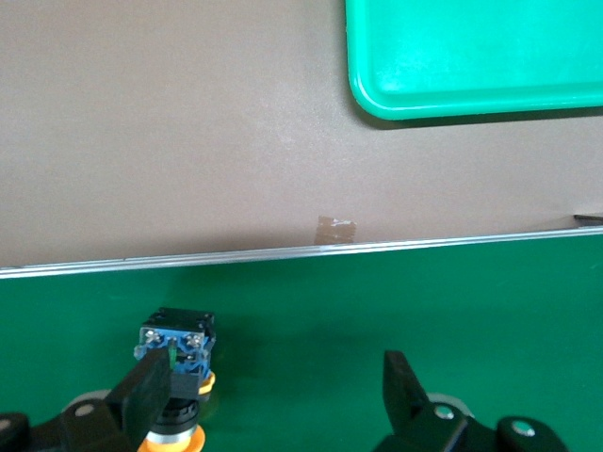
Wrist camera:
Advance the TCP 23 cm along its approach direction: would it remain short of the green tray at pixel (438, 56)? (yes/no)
No
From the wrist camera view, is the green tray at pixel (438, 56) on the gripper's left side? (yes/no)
No
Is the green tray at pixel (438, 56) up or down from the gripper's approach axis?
Up
